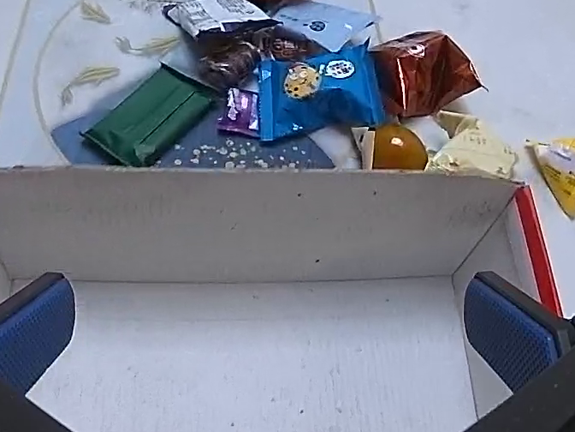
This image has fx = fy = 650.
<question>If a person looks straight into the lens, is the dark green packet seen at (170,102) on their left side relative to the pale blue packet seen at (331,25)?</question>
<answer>No</answer>
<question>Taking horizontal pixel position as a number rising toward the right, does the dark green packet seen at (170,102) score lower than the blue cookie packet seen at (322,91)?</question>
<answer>Yes</answer>
